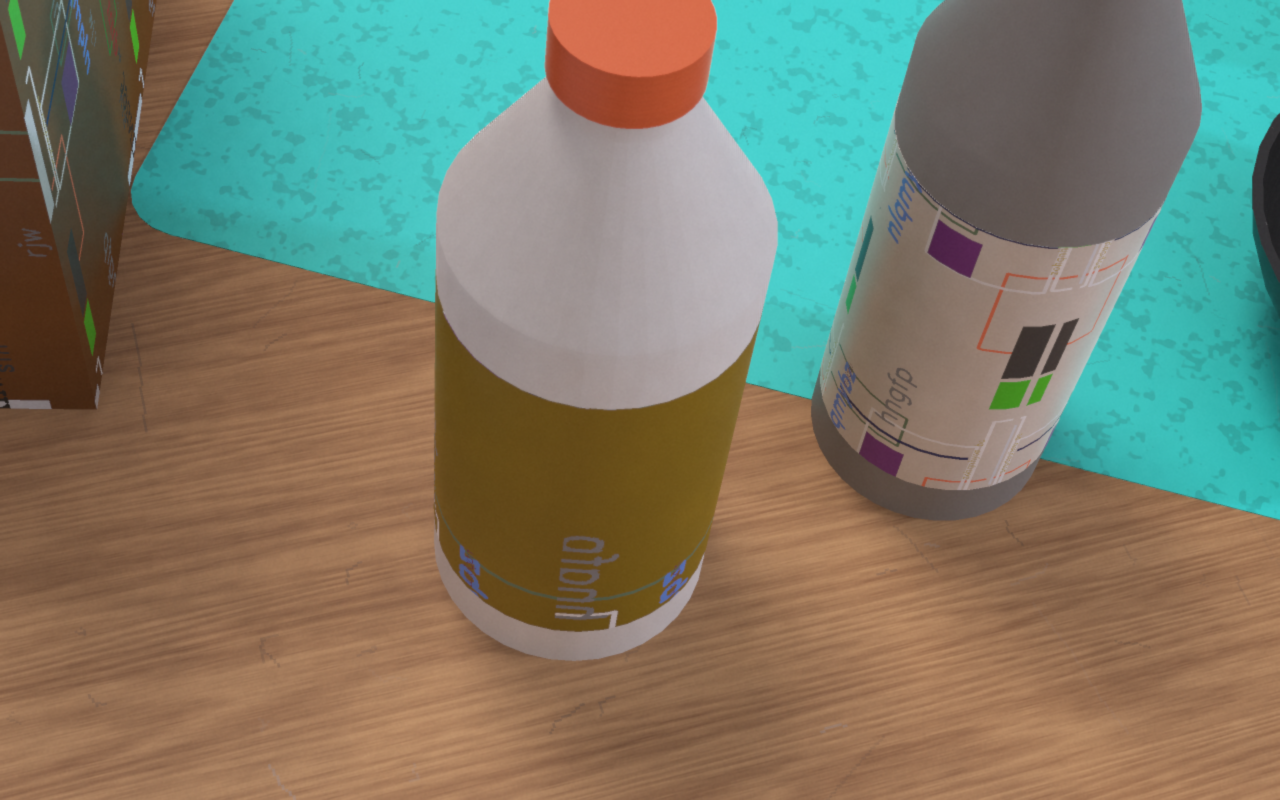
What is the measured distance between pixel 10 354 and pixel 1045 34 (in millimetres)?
261

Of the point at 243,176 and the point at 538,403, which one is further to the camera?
the point at 243,176

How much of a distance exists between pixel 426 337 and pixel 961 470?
0.148 m

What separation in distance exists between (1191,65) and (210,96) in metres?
0.292

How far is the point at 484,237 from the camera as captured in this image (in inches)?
14.05

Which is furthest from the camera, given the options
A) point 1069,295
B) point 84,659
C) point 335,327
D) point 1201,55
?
point 1201,55

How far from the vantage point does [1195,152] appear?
1.894ft

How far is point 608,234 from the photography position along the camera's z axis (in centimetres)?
34.6

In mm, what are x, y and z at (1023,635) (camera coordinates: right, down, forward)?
(97, 59, 473)

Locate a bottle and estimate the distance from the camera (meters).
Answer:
[594,334], 0.354 meters

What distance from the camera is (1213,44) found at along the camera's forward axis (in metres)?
0.607

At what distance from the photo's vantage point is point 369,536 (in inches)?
18.58

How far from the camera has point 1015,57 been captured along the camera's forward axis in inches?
14.85

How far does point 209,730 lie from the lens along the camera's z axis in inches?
17.24

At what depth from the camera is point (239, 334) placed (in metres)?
0.504

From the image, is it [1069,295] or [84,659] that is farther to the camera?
[84,659]

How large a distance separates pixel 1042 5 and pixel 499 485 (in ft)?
0.491

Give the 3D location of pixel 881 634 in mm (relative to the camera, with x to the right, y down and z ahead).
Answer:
(61, 59, 469)
